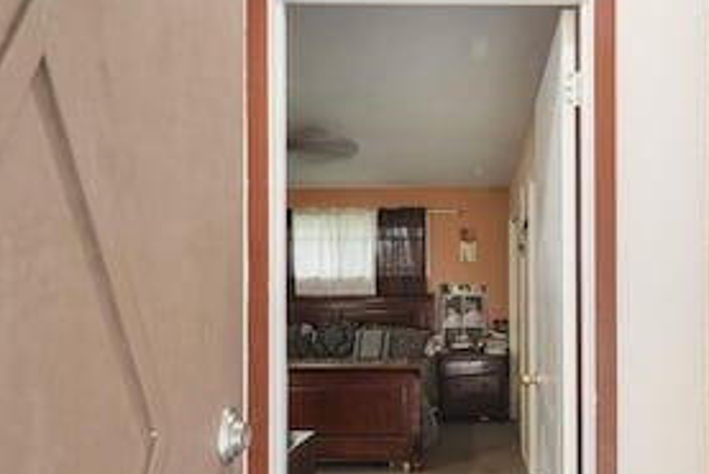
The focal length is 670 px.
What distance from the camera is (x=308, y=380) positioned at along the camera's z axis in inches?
187

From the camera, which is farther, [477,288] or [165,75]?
[477,288]

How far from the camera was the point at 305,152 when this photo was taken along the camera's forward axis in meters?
5.45

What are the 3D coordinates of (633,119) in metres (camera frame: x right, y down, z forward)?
(0.74, -0.31, 1.67)

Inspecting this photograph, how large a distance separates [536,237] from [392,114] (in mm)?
2184

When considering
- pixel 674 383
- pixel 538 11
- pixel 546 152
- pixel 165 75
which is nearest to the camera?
pixel 165 75

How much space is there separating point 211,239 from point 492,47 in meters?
2.89

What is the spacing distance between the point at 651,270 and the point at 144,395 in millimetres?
1326

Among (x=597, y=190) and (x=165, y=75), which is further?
(x=597, y=190)

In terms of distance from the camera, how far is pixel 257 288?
6.05 ft

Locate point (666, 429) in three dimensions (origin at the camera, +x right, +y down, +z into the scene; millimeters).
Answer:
(815, 499, 1603)

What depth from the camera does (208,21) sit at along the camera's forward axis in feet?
3.24

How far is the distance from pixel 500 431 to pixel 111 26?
563 cm

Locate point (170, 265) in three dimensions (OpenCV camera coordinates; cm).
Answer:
(-21, 4, 85)

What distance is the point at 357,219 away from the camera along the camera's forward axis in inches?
291

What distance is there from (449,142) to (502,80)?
1.55 meters

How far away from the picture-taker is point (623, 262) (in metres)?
1.65

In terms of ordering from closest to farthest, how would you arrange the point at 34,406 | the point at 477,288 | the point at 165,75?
the point at 34,406 < the point at 165,75 < the point at 477,288

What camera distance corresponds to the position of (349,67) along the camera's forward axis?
398cm

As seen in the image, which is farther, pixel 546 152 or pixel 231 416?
pixel 546 152

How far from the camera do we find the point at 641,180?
1.66 metres

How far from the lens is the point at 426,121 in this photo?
5051mm

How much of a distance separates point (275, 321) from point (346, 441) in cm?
306
